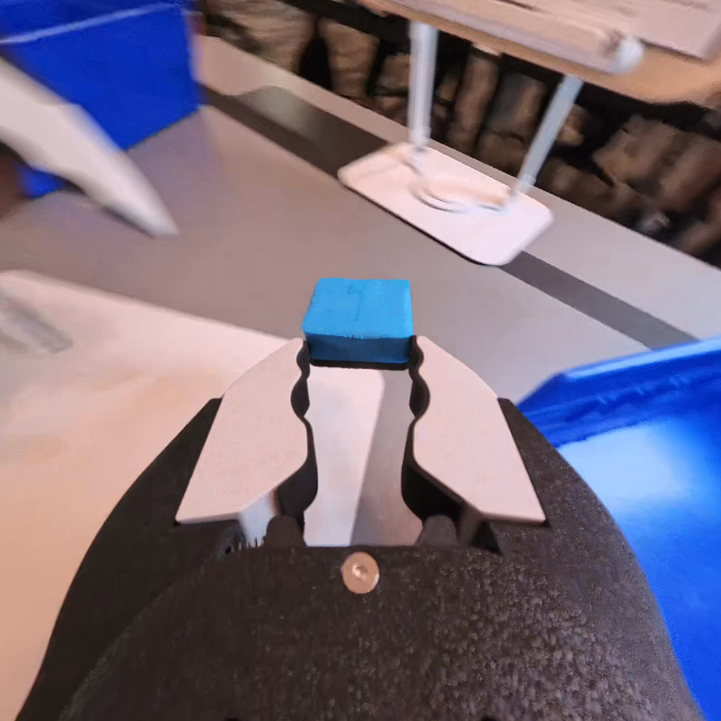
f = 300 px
pixel (404, 507) depth ... 0.179 meters
pixel (350, 44) depth ... 3.168 meters
pixel (456, 466) depth ... 0.071 meters
pixel (522, 480) depth ... 0.068 meters
pixel (283, 16) depth ... 3.455 meters
